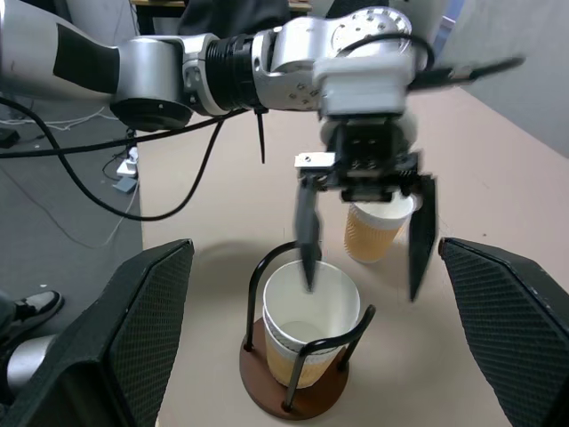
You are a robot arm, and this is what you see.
* **distance from the holder near (293, 403) to pixel (545, 379) (inches):** 11
* **nearest to cam (the holder near (293, 403)|pixel (545, 379)):** pixel (545, 379)
* **pixel (260, 242) depth from viewpoint (inches):** 17
* **measured distance pixel (260, 242) to pixel (293, 59) (inches):** 9
* **point-to-point distance pixel (284, 406)–pixel (168, 334) (inches):** 10
* **viewer distance to pixel (293, 59) (inches):** 10
* **pixel (168, 334) camera depth (inches):** 3
